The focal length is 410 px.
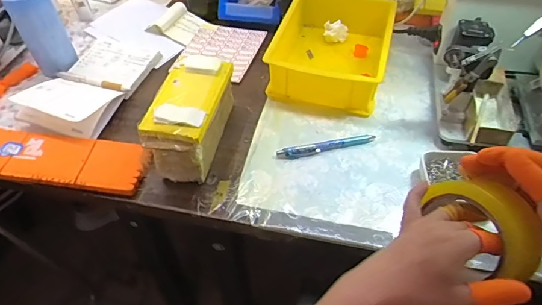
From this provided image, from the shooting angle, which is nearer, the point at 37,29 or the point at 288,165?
the point at 288,165

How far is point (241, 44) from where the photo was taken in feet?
2.394

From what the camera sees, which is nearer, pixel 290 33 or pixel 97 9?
pixel 290 33

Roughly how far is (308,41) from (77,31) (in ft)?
1.473

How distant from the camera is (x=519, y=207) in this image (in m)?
0.333

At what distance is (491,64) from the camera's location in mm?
485

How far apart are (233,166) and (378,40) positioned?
0.348m

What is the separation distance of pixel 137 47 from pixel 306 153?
0.389 m

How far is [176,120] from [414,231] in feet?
0.993

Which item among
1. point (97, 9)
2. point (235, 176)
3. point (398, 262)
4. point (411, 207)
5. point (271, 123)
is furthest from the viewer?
point (97, 9)

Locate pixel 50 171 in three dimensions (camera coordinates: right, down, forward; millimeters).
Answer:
(-303, 26, 558)

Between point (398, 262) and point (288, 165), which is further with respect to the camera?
point (288, 165)

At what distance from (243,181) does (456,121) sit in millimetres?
305

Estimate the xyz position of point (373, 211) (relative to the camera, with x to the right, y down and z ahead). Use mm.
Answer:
(127, 74, 506)

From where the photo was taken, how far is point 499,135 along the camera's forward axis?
526 millimetres

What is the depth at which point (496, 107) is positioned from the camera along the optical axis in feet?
1.850

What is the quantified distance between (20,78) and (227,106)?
379 millimetres

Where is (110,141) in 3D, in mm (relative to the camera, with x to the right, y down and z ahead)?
(-230, -15, 583)

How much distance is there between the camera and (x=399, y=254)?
12.87 inches

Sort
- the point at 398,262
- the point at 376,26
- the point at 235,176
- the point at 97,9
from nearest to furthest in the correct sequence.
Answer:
the point at 398,262 < the point at 235,176 < the point at 376,26 < the point at 97,9

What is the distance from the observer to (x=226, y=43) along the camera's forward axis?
28.67 inches

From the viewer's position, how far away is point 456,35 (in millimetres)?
561

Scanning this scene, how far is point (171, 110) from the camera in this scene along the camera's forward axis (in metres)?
0.501
